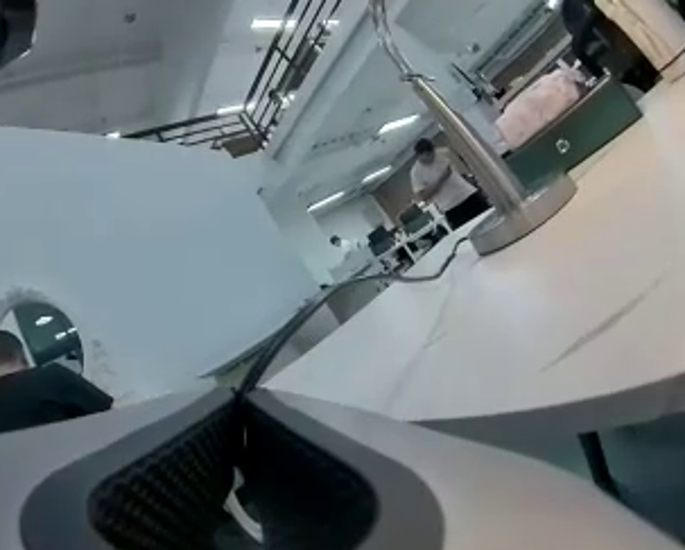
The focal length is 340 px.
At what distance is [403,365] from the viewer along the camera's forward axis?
267 millimetres

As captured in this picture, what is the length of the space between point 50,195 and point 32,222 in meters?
0.21

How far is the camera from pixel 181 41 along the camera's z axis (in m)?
4.53

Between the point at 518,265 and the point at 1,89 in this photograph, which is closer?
the point at 518,265

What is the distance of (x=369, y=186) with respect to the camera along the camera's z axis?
792.5cm

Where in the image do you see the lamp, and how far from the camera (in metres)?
(525, 211), 0.375 metres

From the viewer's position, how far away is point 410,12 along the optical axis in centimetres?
274.0

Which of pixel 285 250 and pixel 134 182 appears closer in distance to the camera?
pixel 134 182

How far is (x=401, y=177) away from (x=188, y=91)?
495.4 centimetres

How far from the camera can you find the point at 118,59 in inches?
168.26

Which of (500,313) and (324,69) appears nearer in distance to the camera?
(500,313)

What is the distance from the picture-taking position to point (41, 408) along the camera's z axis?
71.4cm

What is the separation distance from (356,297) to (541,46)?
6.24 meters

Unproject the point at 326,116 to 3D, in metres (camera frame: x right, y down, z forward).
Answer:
(-0.129, -1.868, 3.822)

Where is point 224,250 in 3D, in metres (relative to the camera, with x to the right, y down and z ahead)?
(-0.761, -0.153, 2.141)

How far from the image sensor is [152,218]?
1893mm

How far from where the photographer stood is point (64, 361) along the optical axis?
134.9cm

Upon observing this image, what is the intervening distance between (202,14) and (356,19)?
3.00 m
